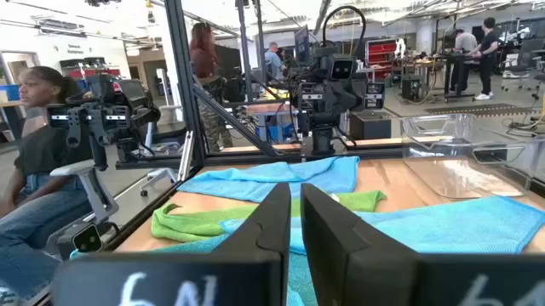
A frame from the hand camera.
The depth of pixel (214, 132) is 87.4 centimetres.
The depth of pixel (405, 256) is 4.5 centimetres.
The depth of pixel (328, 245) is 7.7 centimetres.
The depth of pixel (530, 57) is 407.7 centimetres.
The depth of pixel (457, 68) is 451.3 centimetres.
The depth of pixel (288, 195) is 9.1 centimetres.
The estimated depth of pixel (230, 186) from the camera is 64.2 centimetres.
